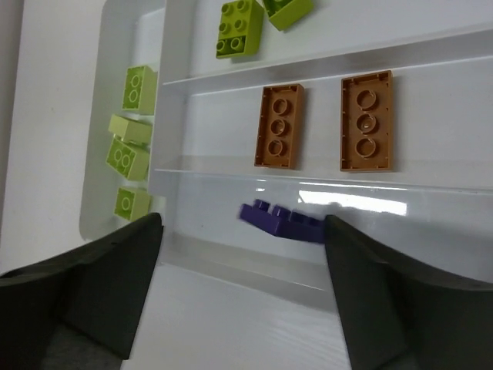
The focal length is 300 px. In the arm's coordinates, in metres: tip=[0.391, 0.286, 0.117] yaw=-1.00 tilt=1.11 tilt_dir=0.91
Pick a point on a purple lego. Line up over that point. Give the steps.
Purple lego: at (303, 227)
Going straight down, the gripper lands at: (315, 221)
Gap right in the picture ~ 0.014 m (measured parallel to the ground, though from here the point appears left of the landing spot)
Gap up in the picture ~ -0.003 m
Picture right, in the arm's axes = (cos(yaw), sin(yaw)) = (cos(-1.00), sin(-1.00)) = (0.540, -0.841)
Picture up, in the arm's axes = (-sin(yaw), cos(yaw)) = (0.841, 0.540)
Move = gap right * picture right + gap up * picture up = 0.014 * (0.540, -0.841) + (-0.003) * (0.841, 0.540) = (0.005, -0.013) m
Goal = tip + move = (0.391, 0.286) + (0.005, -0.013) = (0.396, 0.273) m
Distance to move = sqrt(0.005**2 + (-0.013)**2) = 0.014 m
Lined up to begin with (within 0.02 m)? 0.014 < 0.02, so yes
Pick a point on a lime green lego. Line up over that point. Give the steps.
Lime green lego: at (242, 18)
Going straight down, the gripper lands at: (315, 221)
Gap right in the picture ~ -0.047 m
Gap up in the picture ~ 0.166 m
Picture right, in the arm's axes = (cos(yaw), sin(yaw)) = (cos(-1.00), sin(-1.00)) = (0.540, -0.841)
Picture up, in the arm's axes = (-sin(yaw), cos(yaw)) = (0.841, 0.540)
Move = gap right * picture right + gap up * picture up = -0.047 * (0.540, -0.841) + 0.166 * (0.841, 0.540) = (0.114, 0.129) m
Goal = tip + move = (0.391, 0.286) + (0.114, 0.129) = (0.505, 0.415) m
Distance to move = sqrt(0.114**2 + 0.129**2) = 0.172 m
Lined up to begin with (within 0.02 m)? 0.172 >= 0.02, so no
